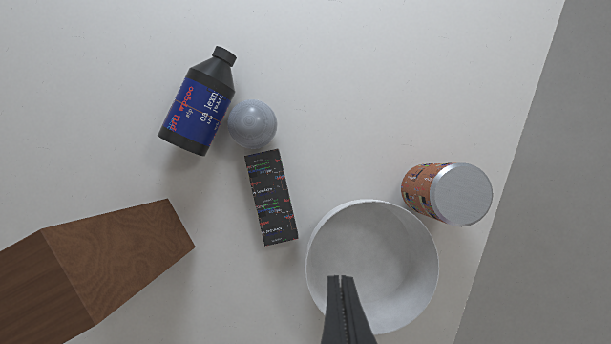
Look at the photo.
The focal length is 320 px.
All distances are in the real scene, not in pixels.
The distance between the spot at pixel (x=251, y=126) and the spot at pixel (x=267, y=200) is 4.2 in.
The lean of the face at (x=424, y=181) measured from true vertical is 0 deg.
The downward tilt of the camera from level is 88 deg.
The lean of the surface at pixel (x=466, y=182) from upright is 90 deg.
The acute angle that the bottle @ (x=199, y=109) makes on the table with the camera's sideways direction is 64 deg.
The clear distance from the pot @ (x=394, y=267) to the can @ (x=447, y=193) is 0.5 in.
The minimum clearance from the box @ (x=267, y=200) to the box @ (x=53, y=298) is 4.0 in.
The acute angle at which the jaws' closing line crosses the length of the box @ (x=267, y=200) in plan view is 76 deg.
